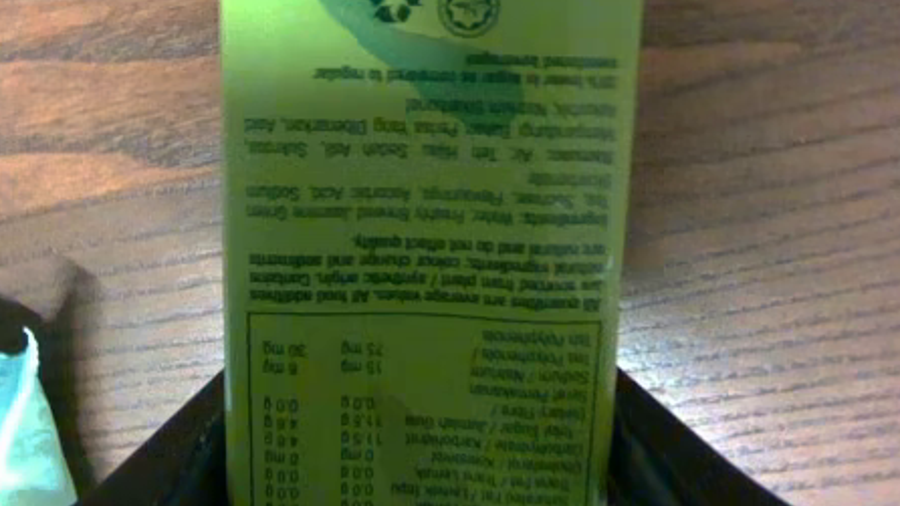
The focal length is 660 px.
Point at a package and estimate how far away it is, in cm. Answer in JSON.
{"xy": [430, 31], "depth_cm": 6.0}
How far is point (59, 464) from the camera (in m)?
0.126
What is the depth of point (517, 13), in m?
0.060
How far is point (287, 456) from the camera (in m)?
0.069
